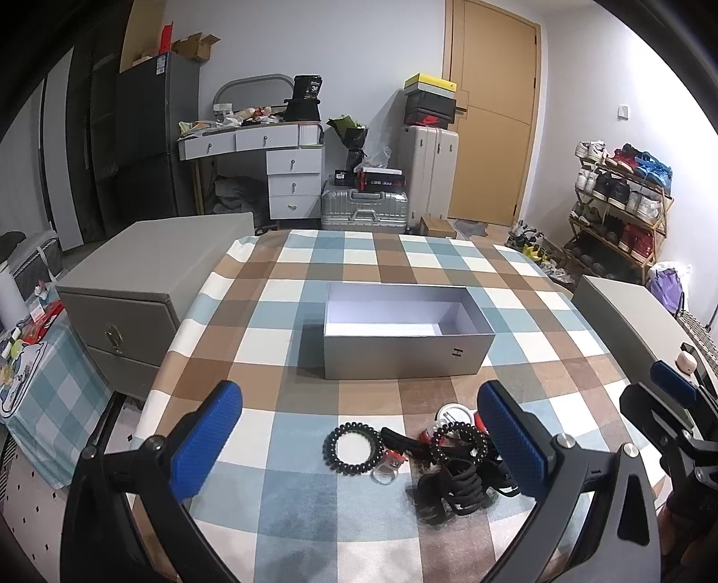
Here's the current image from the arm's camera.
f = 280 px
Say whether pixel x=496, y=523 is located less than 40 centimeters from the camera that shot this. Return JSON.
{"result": true}

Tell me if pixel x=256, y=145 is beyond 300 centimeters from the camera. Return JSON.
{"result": false}

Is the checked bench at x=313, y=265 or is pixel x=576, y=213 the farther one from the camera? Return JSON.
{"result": "pixel x=576, y=213"}

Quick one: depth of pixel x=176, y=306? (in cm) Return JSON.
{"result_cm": 34.5}

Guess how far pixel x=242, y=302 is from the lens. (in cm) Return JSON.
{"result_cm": 39.6}

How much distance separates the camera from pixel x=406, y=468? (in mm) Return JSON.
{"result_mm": 213}

